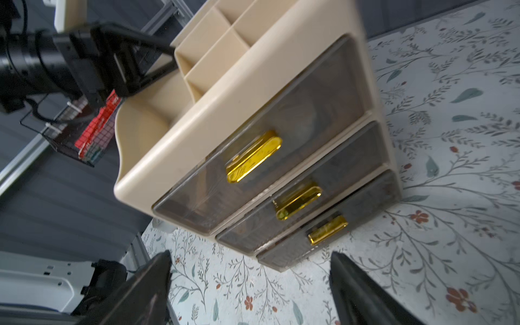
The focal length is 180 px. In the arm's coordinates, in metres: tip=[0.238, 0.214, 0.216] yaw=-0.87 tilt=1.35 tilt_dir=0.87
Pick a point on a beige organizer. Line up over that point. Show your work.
Beige organizer: pixel (269, 96)
Where the gripper would land: (359, 323)
Error right in the picture ≈ 0.038 m (as if seen from straight overhead; perspective puts the point's pixel left of the landing spot)
Error up in the picture ≈ 0.075 m
Picture right, in the arm's axes = (cos(yaw), sin(yaw)) = (cos(-0.87), sin(-0.87)) = (0.645, -0.764)
Picture up, in the arm's axes = (-sin(yaw), cos(yaw)) = (0.764, 0.645)
Move = error right × picture right + error up × picture up = 0.038 × (0.645, -0.764) + 0.075 × (0.764, 0.645) = (0.082, 0.019) m
New position = tip + move = (0.238, 0.214) + (0.082, 0.019) = (0.320, 0.233) m
Distance to move = √(0.082² + 0.019²) = 0.084 m
Lined up to begin with (within 0.02 m)? 0.084 ≥ 0.02, so no
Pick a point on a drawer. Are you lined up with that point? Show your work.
Drawer: pixel (378, 194)
Where the gripper would land: (359, 323)
Error right in the picture ≈ 0.075 m
Error up in the picture ≈ 0.094 m
Picture right, in the arm's axes = (cos(yaw), sin(yaw)) = (cos(-0.87), sin(-0.87)) = (0.645, -0.764)
Picture up, in the arm's axes = (-sin(yaw), cos(yaw)) = (0.764, 0.645)
Move = error right × picture right + error up × picture up = 0.075 × (0.645, -0.764) + 0.094 × (0.764, 0.645) = (0.120, 0.003) m
New position = tip + move = (0.238, 0.214) + (0.120, 0.003) = (0.358, 0.217) m
Distance to move = √(0.120² + 0.003²) = 0.120 m
Lined up (within 0.02 m)? 0.120 ≥ 0.02, so no
